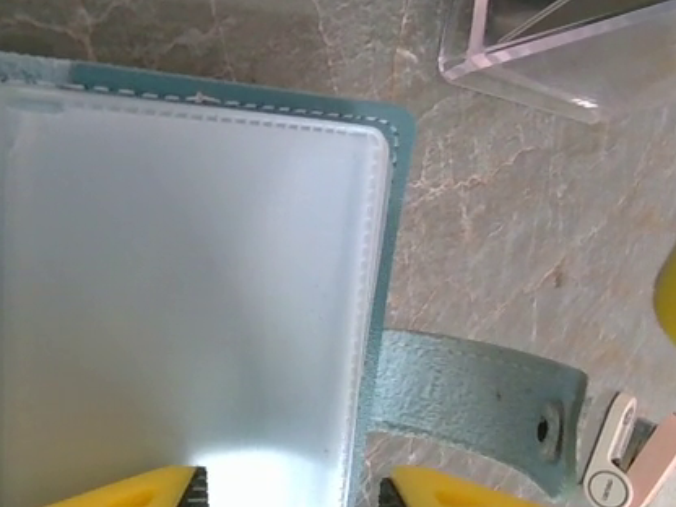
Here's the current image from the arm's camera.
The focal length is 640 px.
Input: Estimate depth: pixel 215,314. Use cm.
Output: The camera is 8.8 cm from pixel 215,314.
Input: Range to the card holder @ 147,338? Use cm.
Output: About 8.2 cm.
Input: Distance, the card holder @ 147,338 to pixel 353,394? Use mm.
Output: Somewhere around 37 mm.
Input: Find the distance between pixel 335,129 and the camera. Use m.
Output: Estimated at 0.092 m.
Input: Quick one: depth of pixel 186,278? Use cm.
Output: I'd estimate 8.4 cm.
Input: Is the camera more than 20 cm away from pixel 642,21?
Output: No
